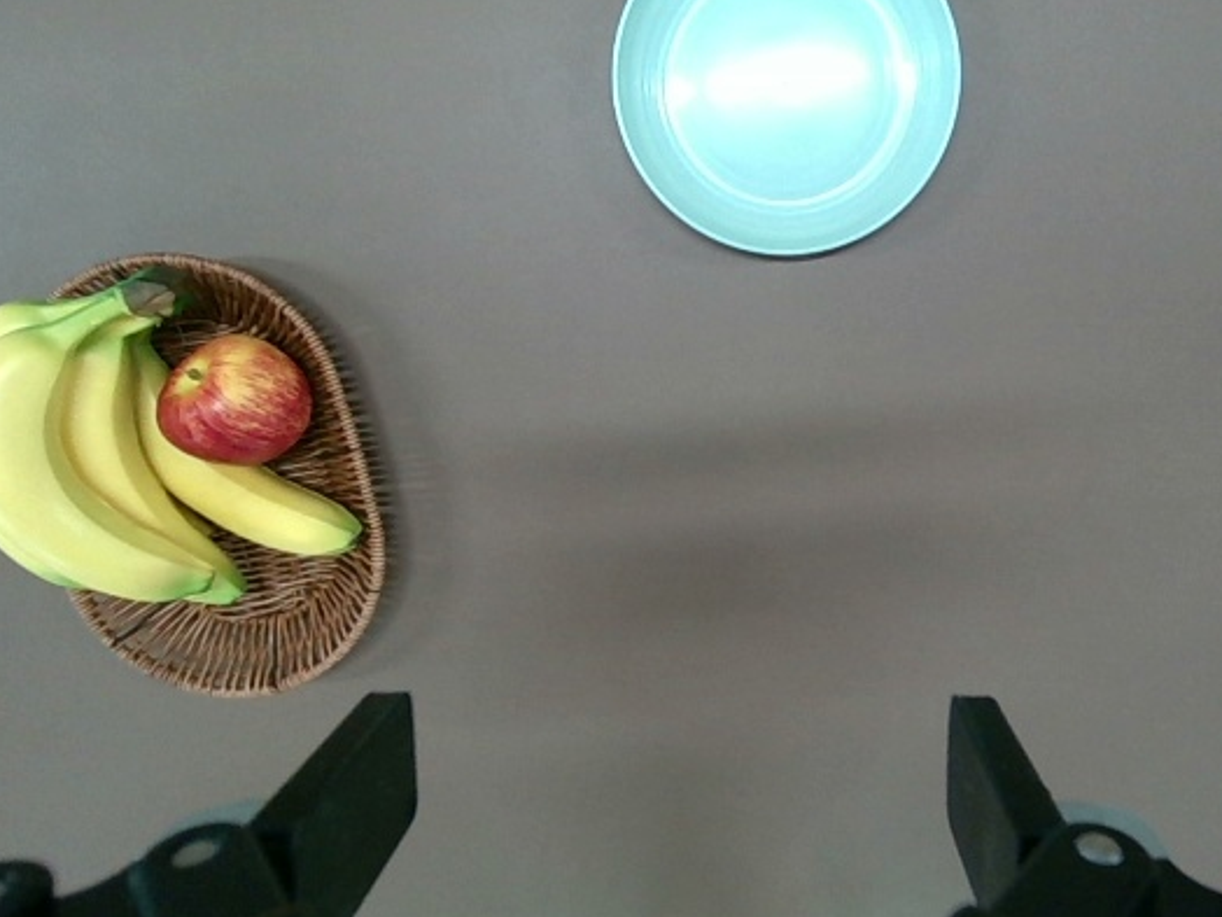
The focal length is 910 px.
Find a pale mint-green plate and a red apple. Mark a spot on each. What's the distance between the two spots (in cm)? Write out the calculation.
Pale mint-green plate: at (789, 64), depth ~ 52.7 cm
Red apple: at (234, 402), depth ~ 49.5 cm
Offset across the image ~ 36.5 cm
Depth offset = 52.7 - 49.5 = 3.2 cm
Distance = sqrt(offset across the image**2 + depth offset**2) = sqrt(36.5**2 + 3.2**2) = 36.6 cm
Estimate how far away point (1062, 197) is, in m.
0.541
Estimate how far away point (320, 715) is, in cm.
60.0
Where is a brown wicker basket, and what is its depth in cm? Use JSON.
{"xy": [302, 617], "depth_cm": 57.8}
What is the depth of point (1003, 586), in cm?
58.0
